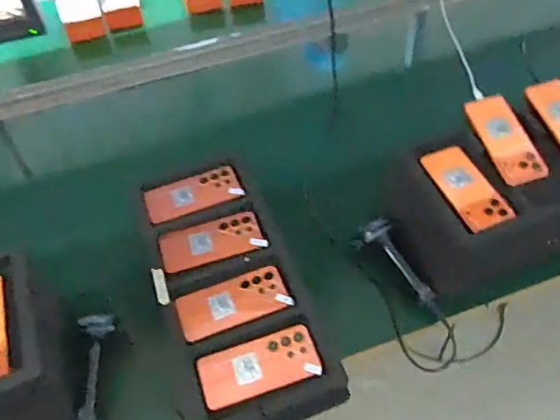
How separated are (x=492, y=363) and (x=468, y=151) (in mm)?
814

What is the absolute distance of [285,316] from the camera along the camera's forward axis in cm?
79.7

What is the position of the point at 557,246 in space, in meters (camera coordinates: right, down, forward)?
(0.444, 0.059, 0.829)

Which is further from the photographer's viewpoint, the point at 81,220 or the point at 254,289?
the point at 81,220

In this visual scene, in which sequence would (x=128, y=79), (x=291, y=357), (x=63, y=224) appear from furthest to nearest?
(x=63, y=224) → (x=128, y=79) → (x=291, y=357)

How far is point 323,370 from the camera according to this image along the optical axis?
74.3 centimetres

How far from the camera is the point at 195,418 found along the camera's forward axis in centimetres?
72.8

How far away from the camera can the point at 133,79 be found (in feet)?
4.238

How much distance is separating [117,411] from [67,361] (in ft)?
0.404

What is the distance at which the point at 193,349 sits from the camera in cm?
78.0

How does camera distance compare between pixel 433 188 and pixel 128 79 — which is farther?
pixel 128 79

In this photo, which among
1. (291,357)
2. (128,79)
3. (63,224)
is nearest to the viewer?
(291,357)

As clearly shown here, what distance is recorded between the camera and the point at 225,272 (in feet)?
2.781

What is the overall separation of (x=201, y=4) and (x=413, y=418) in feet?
4.033

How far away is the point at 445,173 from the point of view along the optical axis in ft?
2.726

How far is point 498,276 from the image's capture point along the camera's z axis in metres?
0.820

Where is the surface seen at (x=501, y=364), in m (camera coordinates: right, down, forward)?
(0.606, 0.421, 1.414)

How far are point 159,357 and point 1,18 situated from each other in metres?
0.500

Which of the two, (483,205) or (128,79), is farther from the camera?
(128,79)

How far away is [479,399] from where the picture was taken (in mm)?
1389

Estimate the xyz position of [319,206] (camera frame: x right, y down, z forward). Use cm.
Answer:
(7.0, -0.7, 93.5)

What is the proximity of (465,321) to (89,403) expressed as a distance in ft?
3.439

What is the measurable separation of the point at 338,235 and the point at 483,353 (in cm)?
76.7
